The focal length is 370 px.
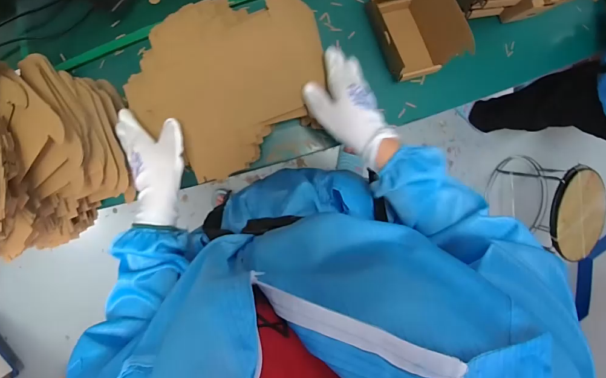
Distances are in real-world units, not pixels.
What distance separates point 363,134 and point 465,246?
191 mm

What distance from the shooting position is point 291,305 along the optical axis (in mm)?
227

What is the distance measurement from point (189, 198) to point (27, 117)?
106.3 centimetres

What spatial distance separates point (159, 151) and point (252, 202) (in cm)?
13.6

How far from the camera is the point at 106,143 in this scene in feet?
1.525

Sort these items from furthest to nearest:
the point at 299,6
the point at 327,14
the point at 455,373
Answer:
the point at 327,14, the point at 299,6, the point at 455,373

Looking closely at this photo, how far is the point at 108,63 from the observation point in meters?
0.613

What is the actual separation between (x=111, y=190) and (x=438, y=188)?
1.408 ft

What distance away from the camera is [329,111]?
468 millimetres

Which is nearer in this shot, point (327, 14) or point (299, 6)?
point (299, 6)

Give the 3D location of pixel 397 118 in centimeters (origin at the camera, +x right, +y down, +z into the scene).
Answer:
(17.1, -11.5, 63.9)

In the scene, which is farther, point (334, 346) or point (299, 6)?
point (299, 6)

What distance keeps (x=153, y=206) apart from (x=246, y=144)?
0.563 feet

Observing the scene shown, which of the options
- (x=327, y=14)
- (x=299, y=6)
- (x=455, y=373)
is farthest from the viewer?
(x=327, y=14)

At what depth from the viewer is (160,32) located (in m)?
0.495

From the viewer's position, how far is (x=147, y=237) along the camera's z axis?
38.6 centimetres

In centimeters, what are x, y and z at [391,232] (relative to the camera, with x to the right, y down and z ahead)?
(8.9, 4.3, 36.4)

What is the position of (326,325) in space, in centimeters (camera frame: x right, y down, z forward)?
(1.8, 7.9, 20.9)

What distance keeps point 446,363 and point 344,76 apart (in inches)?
15.75

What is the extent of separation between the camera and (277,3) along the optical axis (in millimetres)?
503

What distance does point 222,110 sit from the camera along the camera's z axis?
20.07 inches

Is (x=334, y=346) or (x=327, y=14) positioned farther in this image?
(x=327, y=14)

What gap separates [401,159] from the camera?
42.8 centimetres
